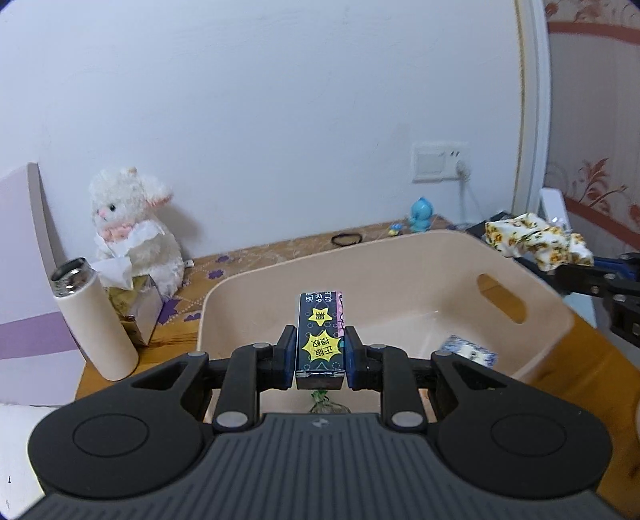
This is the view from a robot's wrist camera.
Q: Please determine how far apart point 325,120 and point 456,189 are.
A: 0.668 meters
B: 0.383 meters
C: 0.219 meters
A: B
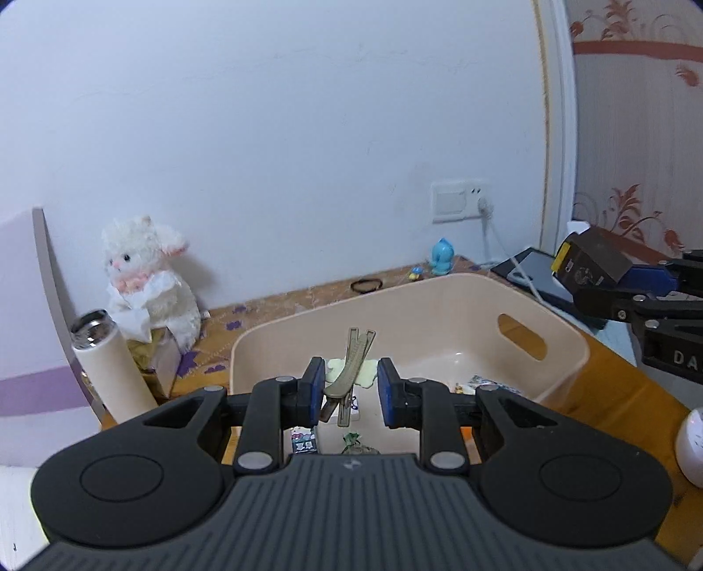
Q: Please determine how far apart point 470,49 and point 569,162 are.
A: 1.520 meters
B: 0.423 meters
C: 0.802 meters
D: 2.880 meters
A: B
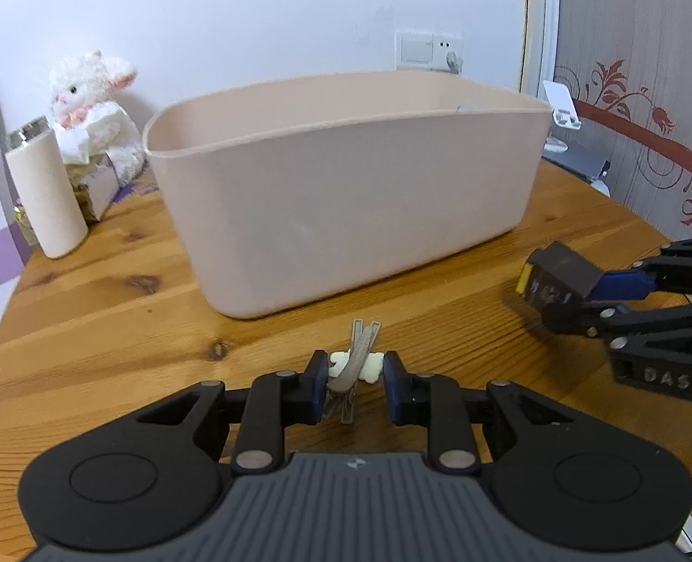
Q: Please determine how far apart point 121,258 and point 279,203 are.
A: 0.453 meters
B: 0.221 meters
A: B
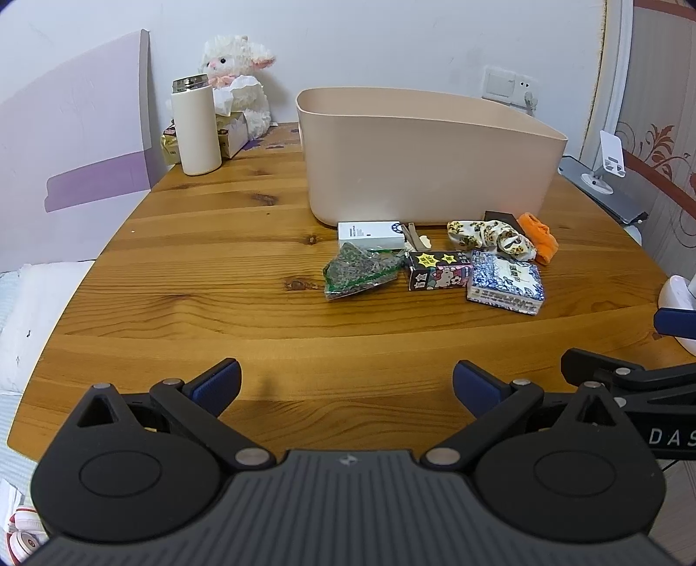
Q: Please determine how far apart point 417,440 and point 128,416 are.
A: 0.270 meters
B: 0.149 meters
A: B
